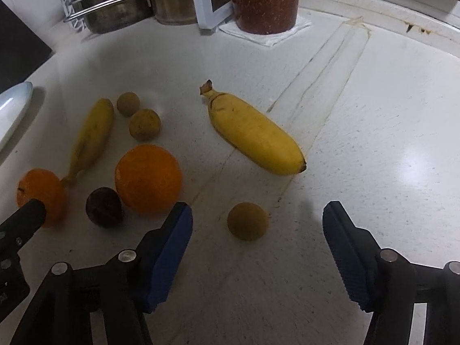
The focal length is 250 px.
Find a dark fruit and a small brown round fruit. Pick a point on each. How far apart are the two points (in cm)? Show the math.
Dark fruit: at (105, 211), depth ≈ 14.0 cm
Small brown round fruit: at (247, 222), depth ≈ 13.8 cm
Gap across the image ≈ 9.5 cm
Depth gap = 14.0 − 13.8 = 0.2 cm
Straight-line distance = √(gap across the image² + depth gap²) = √(9.5² + 0.2²) = 9.5 cm
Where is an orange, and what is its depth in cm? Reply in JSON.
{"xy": [148, 174], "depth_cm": 14.2}
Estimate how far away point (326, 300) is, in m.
0.117
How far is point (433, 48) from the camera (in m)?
0.303
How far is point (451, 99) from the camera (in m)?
0.224
